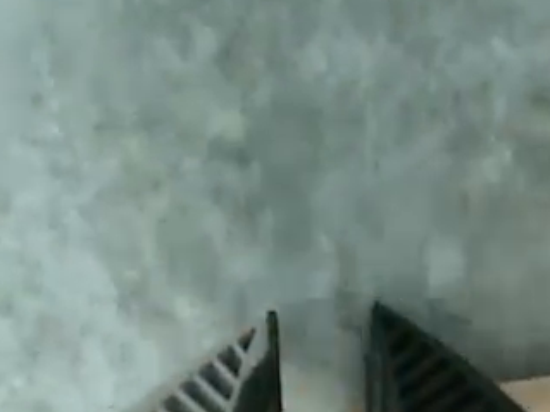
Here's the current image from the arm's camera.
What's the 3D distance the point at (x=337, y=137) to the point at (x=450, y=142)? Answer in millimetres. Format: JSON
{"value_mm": 17}
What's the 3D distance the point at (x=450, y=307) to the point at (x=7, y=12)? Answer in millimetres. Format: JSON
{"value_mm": 78}
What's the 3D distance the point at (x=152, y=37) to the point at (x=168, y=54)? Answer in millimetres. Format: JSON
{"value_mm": 3}
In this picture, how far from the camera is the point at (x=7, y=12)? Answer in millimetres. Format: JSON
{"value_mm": 115}
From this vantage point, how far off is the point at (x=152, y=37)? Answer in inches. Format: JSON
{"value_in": 4.5}
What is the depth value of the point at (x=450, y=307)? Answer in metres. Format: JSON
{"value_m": 0.121}
